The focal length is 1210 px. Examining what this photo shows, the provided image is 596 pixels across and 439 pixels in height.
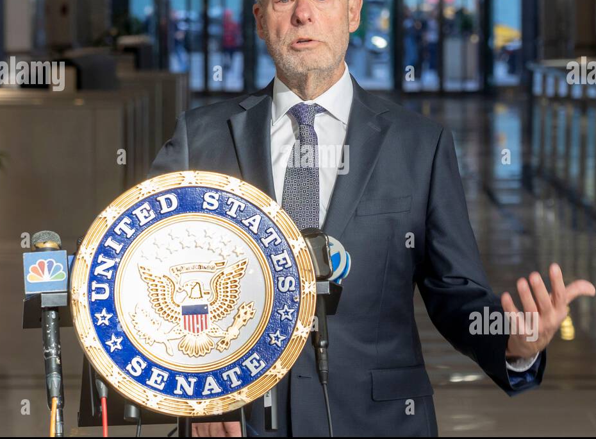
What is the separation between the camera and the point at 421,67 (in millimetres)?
23726

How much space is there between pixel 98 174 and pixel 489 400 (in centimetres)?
444

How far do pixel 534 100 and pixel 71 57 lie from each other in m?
4.91

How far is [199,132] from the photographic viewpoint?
1.76 meters

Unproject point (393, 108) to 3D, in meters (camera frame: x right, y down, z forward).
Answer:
(0.14, -0.16, 1.77)

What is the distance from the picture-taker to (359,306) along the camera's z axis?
5.46 ft

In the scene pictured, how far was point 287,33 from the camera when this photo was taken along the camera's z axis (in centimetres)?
160

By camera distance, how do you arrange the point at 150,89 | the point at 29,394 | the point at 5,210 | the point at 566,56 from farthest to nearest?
the point at 566,56, the point at 150,89, the point at 5,210, the point at 29,394

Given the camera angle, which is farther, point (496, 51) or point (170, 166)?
point (496, 51)

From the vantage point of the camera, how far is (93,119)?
27.7 ft

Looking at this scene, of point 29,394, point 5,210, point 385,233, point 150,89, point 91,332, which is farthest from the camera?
point 150,89

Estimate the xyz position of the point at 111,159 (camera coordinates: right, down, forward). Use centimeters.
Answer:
(-131, -42, 845)

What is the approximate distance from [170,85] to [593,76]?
214 inches

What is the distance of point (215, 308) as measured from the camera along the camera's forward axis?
142 cm

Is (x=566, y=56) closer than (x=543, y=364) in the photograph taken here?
No

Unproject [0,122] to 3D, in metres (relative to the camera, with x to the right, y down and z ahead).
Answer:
(-2.04, -0.67, 8.30)

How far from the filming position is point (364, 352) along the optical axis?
1661 millimetres

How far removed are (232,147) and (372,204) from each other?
0.22 meters

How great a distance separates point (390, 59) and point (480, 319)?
2275cm

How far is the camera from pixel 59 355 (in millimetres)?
1427

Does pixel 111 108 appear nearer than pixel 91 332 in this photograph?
No

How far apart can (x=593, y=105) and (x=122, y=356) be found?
8.46 m

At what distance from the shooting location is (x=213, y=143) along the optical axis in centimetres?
174
